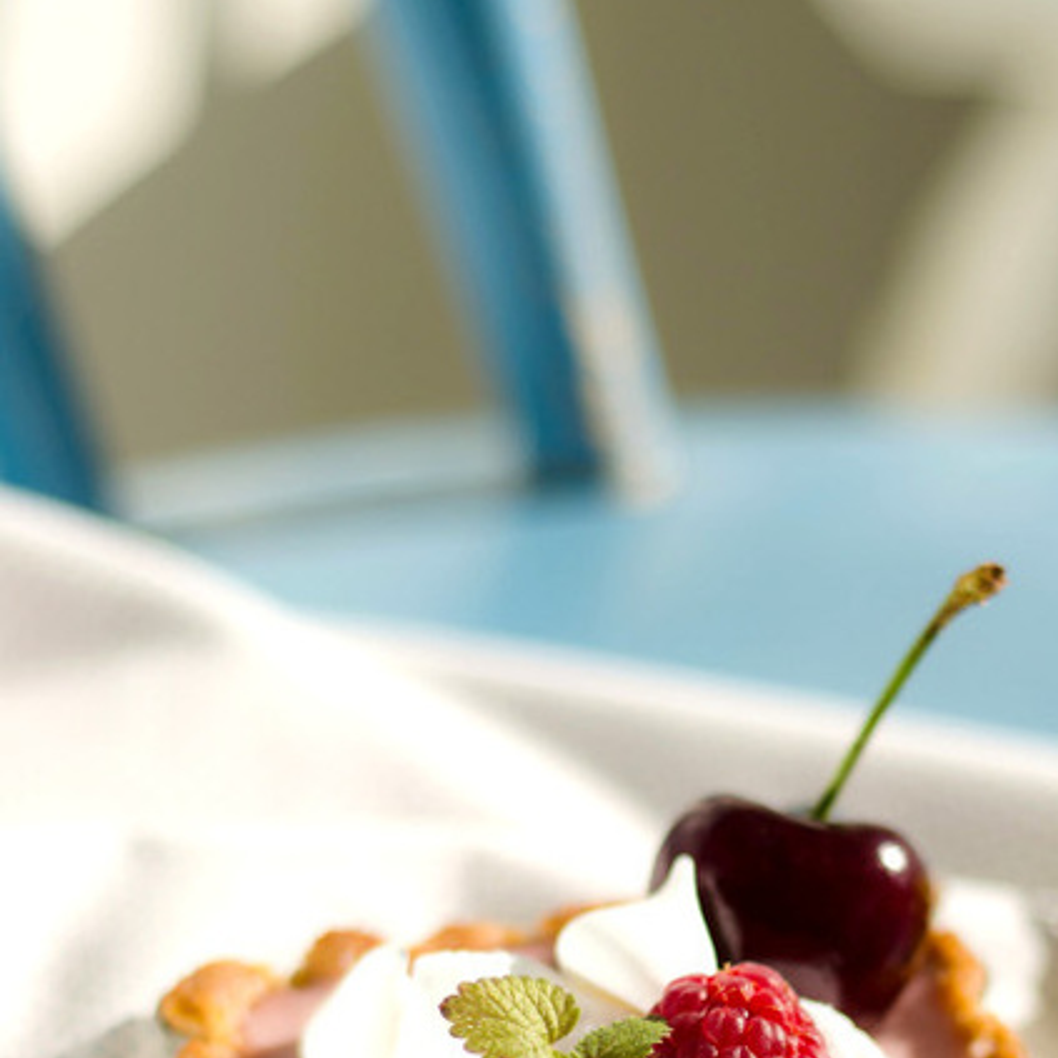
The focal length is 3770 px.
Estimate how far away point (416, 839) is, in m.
0.389
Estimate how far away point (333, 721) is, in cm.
40.3
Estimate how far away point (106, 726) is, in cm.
39.6
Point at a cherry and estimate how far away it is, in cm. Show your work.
Position in the image: (819, 871)
Edge pixels: (774, 966), (979, 566)
Span in pixels = √((979 - 774)² + (966 - 566)²) = 449 px
Physical span ≈ 4.2 cm
Distance = focal length · physical span / span in pixels = 3770 · 4.2 / 449 = 35.3 cm
